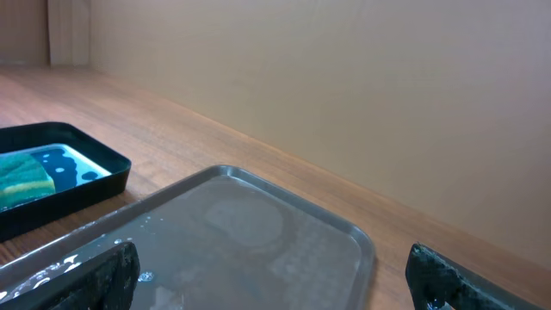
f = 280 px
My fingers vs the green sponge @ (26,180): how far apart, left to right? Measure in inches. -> 11.7 in left.
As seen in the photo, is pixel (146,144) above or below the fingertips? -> Above.
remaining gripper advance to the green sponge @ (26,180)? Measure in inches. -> 8.4 in.
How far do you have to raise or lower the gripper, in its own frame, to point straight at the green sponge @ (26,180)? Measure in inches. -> 3.7 in down.
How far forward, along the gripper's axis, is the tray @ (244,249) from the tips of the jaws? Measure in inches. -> 8.0 in.
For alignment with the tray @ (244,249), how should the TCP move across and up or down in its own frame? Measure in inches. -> 1.5 in left / 7.4 in down.
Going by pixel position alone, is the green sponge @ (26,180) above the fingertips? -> Yes.
